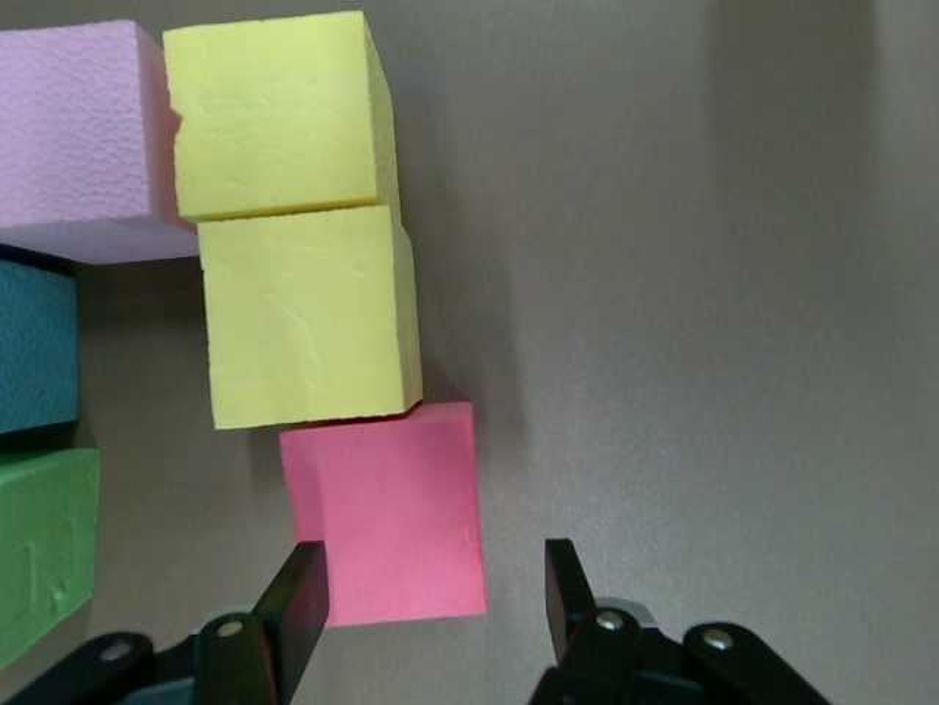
Looking at this photo, what's the depth of the pink block at <383, 491>? Roughly is fine. Tell me briefly.
=> Approximately 17 centimetres.
Let's figure out how wide the pink block at <383, 491> is. Roughly is fine. Tell me briefly.
=> I'd put it at 5 centimetres.
Depth of the yellow block at <311, 304> from the viewer? Roughly is fine. Tell me briefly.
=> Roughly 17 centimetres from the viewpoint.
Next, the distance between the yellow block at <311, 304> and the pink block at <383, 491>. Roughly is fine. Tell me briefly.
=> 6 centimetres or so.
